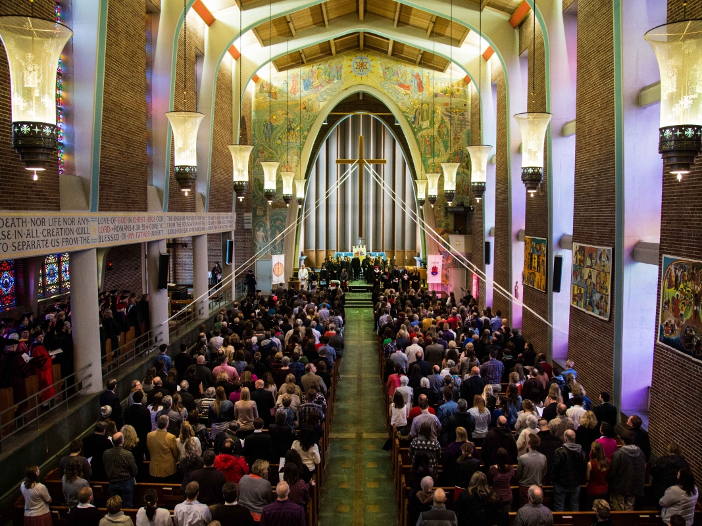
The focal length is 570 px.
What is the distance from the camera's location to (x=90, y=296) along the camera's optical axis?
369 inches

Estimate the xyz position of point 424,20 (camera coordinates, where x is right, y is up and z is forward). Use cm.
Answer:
(247, 819, 1924)

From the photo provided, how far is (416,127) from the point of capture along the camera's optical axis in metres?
24.3

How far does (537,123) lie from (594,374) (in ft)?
15.7

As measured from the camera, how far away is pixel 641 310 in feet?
31.3

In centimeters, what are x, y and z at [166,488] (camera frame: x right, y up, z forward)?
(-197, -242, 614)

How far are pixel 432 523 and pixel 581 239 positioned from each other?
8077 millimetres

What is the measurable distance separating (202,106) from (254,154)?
704 cm

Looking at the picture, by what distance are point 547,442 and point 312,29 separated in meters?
18.4

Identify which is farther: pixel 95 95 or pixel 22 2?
pixel 95 95

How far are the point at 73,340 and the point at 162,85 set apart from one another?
7.55 m

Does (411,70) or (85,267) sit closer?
(85,267)

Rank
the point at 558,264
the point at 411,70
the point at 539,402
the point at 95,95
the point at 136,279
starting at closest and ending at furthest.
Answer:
the point at 539,402 < the point at 95,95 < the point at 558,264 < the point at 136,279 < the point at 411,70

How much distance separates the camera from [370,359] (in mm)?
14988

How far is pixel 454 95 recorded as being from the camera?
23786 mm

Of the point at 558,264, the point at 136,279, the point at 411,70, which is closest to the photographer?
the point at 558,264

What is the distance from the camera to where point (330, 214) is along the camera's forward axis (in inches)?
1152

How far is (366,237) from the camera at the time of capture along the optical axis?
29244 millimetres

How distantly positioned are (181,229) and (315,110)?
40.2 feet

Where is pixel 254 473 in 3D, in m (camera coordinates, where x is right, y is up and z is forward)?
(-0.92, -2.03, 5.49)

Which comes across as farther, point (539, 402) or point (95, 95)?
point (95, 95)

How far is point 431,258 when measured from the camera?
21.7 m

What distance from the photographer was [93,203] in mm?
10751
